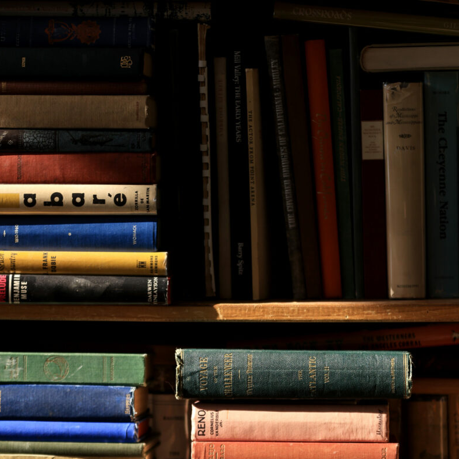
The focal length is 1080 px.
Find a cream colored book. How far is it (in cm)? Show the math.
Pixel: (405, 188)
Opposite edges: (402, 83), (406, 296)
Size in pixels = √((406 − 402)² + (296 − 83)²) = 213 px
Actual size ≈ 21.0 cm
Depth = focal length × actual size / size in pixels = 1080 × 21.0 / 213 = 106.5 cm
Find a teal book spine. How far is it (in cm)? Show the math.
Pixel: (342, 168)
Opposite edges: (334, 48), (348, 297)
Size in pixels = √((348 − 334)² + (297 − 48)²) = 249 px
Actual size ≈ 25.2 cm
Depth = focal length × actual size / size in pixels = 1080 × 25.2 / 249 = 109.3 cm
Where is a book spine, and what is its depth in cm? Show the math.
Pixel: (284, 163)
Opposite edges: (270, 37), (301, 298)
Size in pixels = √((301 − 270)² + (298 − 37)²) = 263 px
Actual size ≈ 26.5 cm
Depth = focal length × actual size / size in pixels = 1080 × 26.5 / 263 = 108.8 cm
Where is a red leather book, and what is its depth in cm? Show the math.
Pixel: (323, 166)
Opposite edges: (315, 39), (333, 296)
Size in pixels = √((333 − 315)² + (296 − 39)²) = 258 px
Actual size ≈ 26.0 cm
Depth = focal length × actual size / size in pixels = 1080 × 26.0 / 258 = 108.8 cm
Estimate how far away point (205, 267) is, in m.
1.110
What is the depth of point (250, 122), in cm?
109.3
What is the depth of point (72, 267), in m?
1.064
